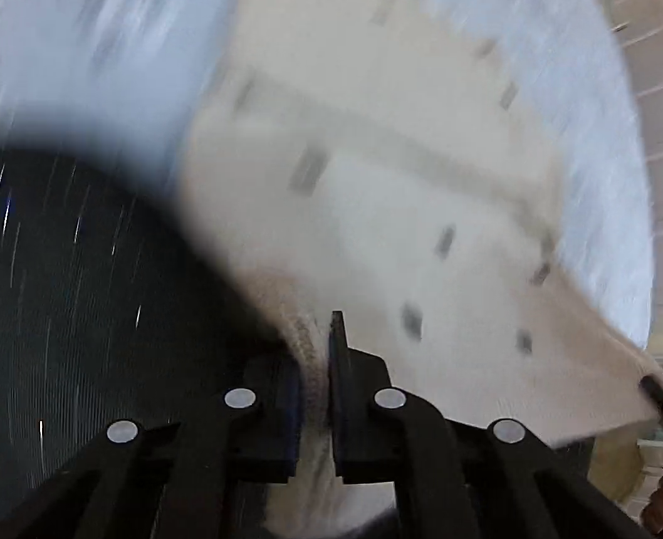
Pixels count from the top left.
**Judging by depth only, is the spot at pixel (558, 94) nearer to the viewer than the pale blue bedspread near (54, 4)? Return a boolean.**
False

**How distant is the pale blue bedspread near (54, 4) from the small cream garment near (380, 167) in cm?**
Around 31.0 centimeters

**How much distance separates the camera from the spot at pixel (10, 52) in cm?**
Around 17.9 centimeters

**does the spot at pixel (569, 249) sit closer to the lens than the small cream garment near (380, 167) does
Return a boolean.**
False

